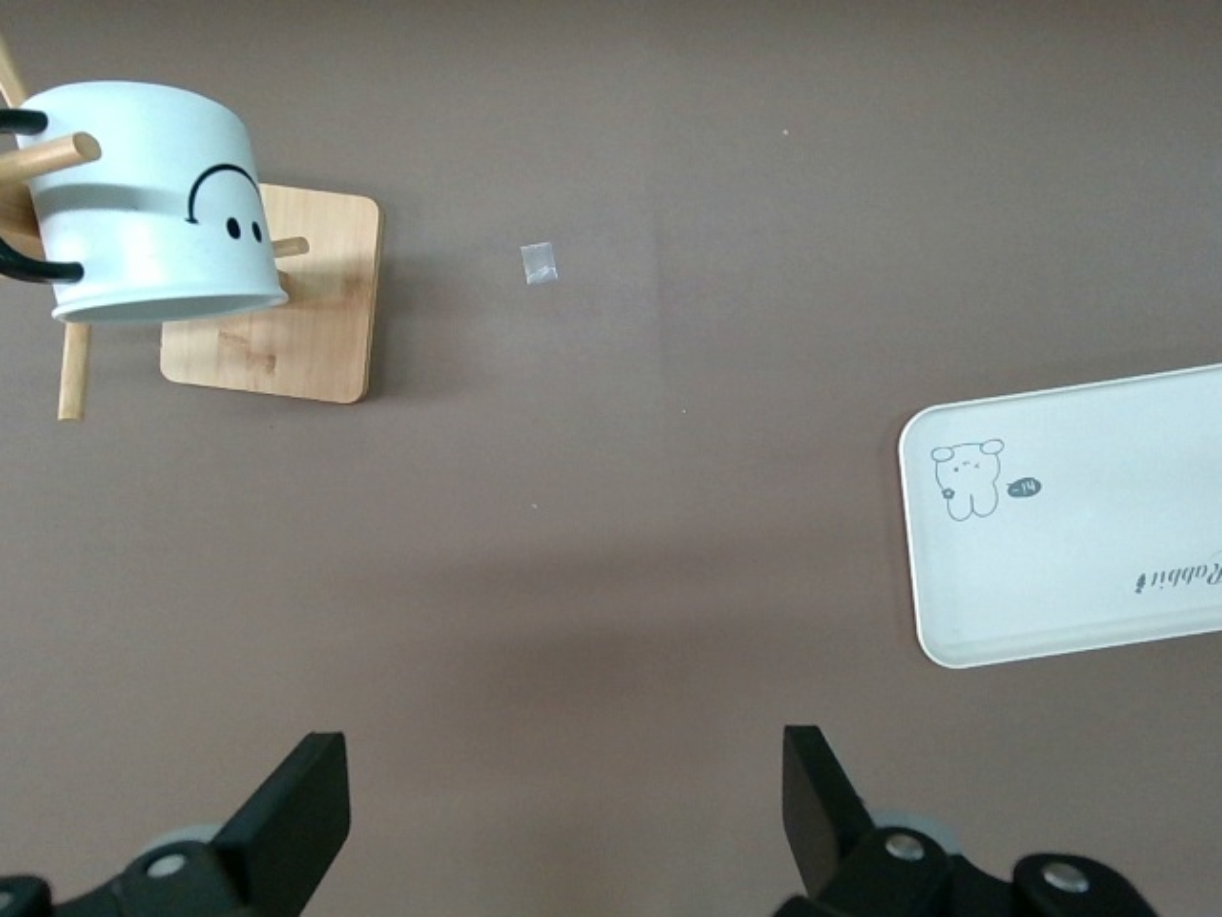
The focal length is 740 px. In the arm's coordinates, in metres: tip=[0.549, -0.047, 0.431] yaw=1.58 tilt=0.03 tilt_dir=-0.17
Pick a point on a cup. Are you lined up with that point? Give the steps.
Cup: at (155, 228)
Spot straight below the gripper: (608, 478)
Gap right in the image ≈ -0.177 m
Gap up in the image ≈ 0.145 m
Image right, in the arm's axes = (cos(yaw), sin(yaw)) = (cos(1.58), sin(1.58)) = (-0.009, 1.000)
Image up, in the arm's axes = (-sin(yaw), cos(yaw)) = (-1.000, -0.009)
Move = gap right × image right + gap up × image up = -0.177 × (-0.009, 1.000) + 0.145 × (-1.000, -0.009) = (-0.143, -0.178) m
Goal = tip + move = (0.549, -0.047) + (-0.143, -0.178) = (0.406, -0.225) m
Distance to move = √((-0.143)² + (-0.178)²) = 0.228 m
Lined up (within 0.02 m)? 0.228 ≥ 0.02, so no
